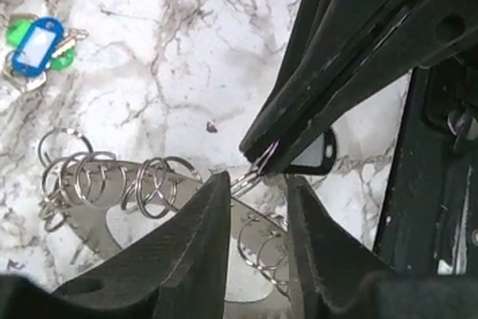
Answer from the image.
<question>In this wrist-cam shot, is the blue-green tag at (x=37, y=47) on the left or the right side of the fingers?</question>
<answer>Left.</answer>
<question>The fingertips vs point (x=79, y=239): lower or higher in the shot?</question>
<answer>In the shot, the fingertips appear higher than point (x=79, y=239).</answer>
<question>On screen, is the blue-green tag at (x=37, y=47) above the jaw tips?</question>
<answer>Yes.</answer>
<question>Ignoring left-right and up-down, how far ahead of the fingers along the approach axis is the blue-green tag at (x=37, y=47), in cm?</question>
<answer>Around 18.7 cm to go.</answer>
